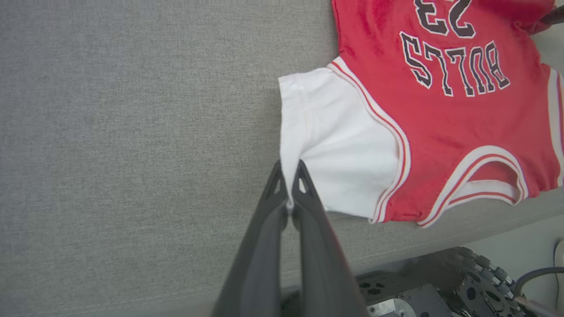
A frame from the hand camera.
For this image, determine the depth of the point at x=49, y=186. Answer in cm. approximately 15.4 cm
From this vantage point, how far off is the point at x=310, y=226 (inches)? approximately 2.8 in
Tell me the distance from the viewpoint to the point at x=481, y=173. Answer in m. approximately 0.234 m
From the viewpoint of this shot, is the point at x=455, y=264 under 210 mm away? no
